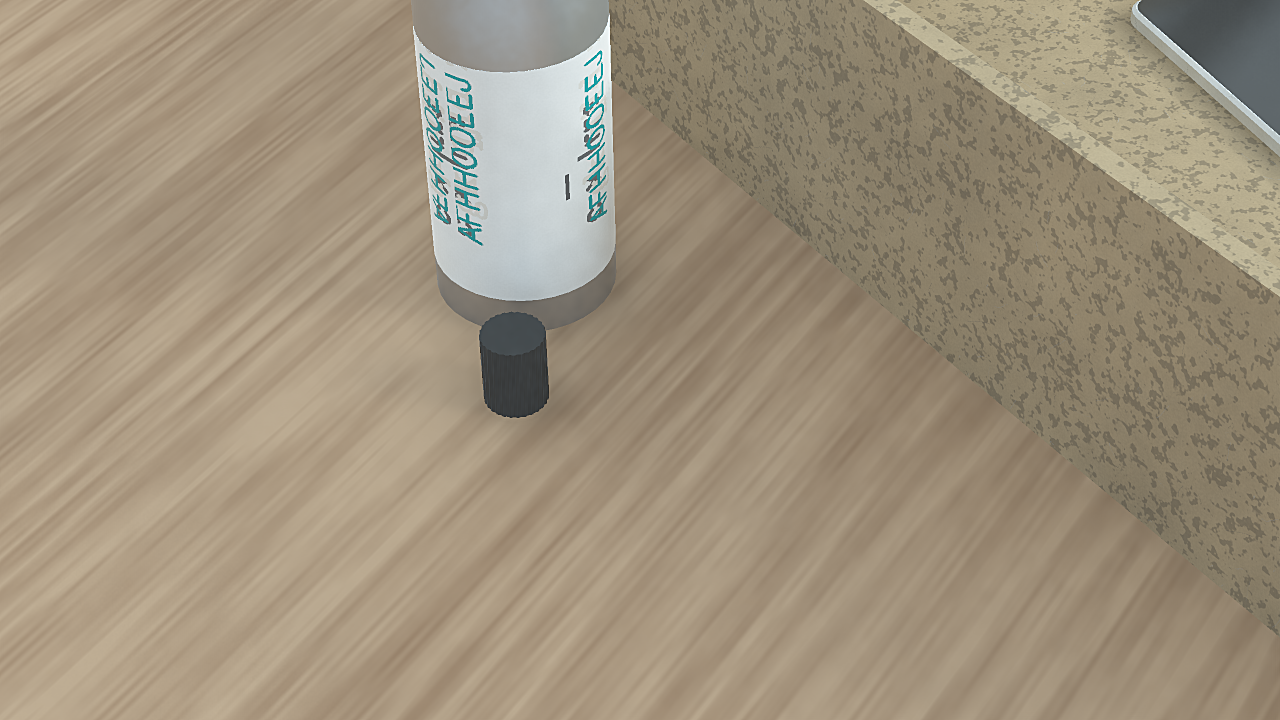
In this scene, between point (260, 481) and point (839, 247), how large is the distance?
22.8 cm

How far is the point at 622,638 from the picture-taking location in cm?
73.2

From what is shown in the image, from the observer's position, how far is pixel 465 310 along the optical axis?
0.843 metres

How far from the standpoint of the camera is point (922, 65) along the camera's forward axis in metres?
0.767

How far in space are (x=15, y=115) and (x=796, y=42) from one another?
1.079ft

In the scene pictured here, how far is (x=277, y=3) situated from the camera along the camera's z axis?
3.288 ft

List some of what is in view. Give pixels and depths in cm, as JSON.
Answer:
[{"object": "cap", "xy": [514, 364], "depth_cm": 79.1}]

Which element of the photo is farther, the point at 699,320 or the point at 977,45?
the point at 977,45

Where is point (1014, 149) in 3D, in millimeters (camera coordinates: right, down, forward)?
(119, -67, 743)

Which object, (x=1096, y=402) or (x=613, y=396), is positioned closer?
(x=1096, y=402)

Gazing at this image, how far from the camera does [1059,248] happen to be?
74.4 centimetres

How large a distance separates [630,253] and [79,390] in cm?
20.6

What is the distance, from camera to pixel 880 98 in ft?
2.611

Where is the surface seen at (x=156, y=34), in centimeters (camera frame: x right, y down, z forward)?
(-20.3, -13.7, 98.6)

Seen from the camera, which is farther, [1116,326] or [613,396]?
[613,396]

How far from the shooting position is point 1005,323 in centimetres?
78.6

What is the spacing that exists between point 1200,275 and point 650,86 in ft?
0.987

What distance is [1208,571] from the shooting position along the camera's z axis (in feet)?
2.446
